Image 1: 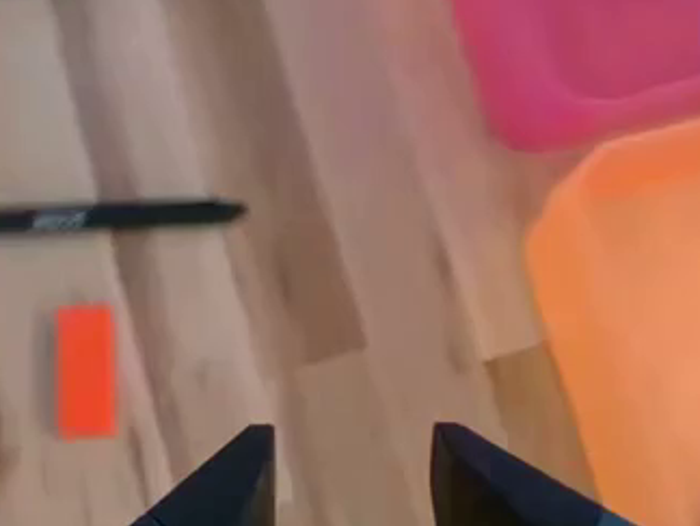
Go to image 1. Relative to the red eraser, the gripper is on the right.
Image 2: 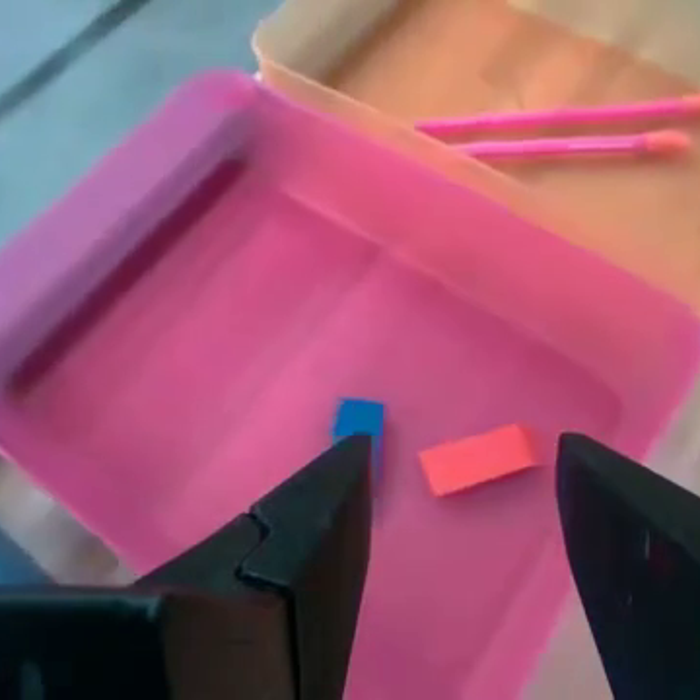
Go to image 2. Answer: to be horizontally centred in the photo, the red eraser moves left.
